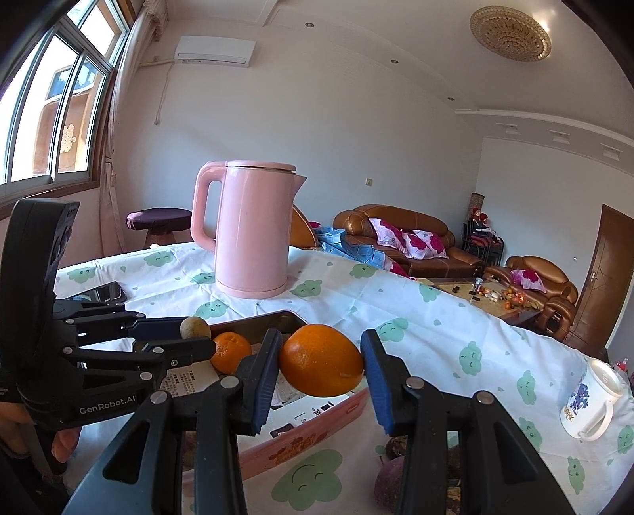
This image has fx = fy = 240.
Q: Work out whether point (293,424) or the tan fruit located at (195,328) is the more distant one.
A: Point (293,424)
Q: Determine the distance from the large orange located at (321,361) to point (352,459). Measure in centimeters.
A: 14.1cm
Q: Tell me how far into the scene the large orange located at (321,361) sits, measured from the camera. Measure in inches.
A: 3.9in
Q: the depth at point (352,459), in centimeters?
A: 16.4cm
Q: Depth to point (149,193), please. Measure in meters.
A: 1.882m
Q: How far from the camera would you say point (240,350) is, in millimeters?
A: 232mm
